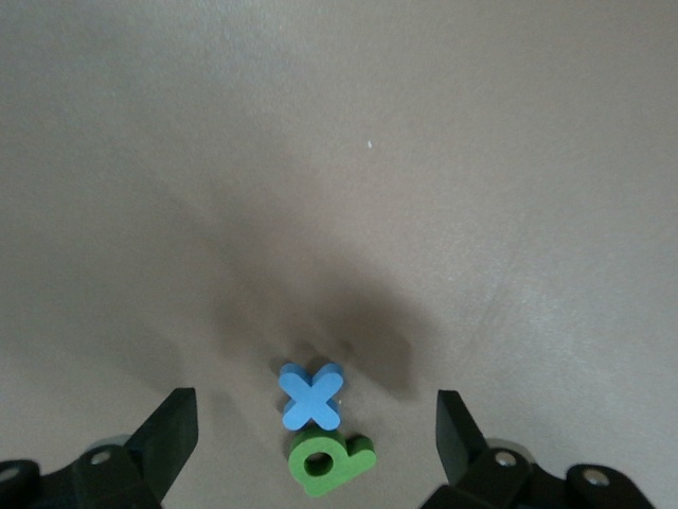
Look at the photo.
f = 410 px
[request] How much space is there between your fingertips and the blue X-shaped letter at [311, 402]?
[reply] About 0.5 in.
